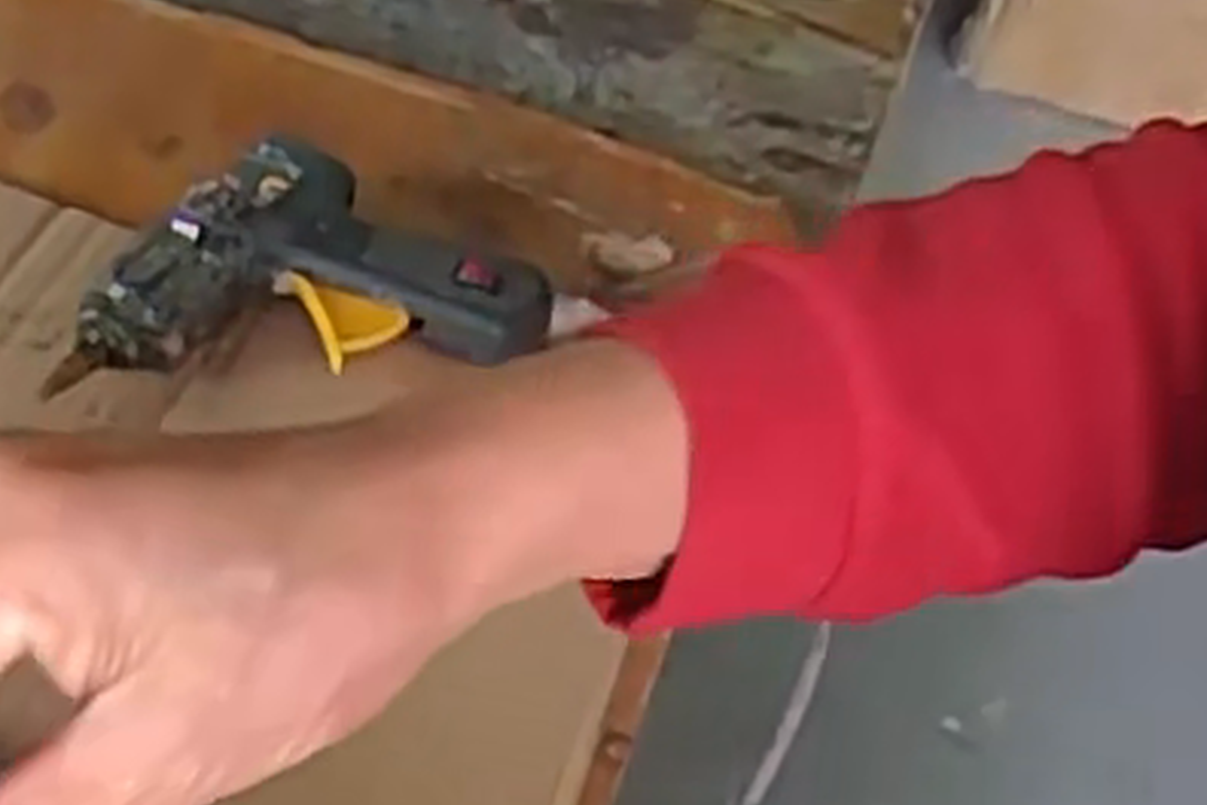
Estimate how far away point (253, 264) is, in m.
0.511
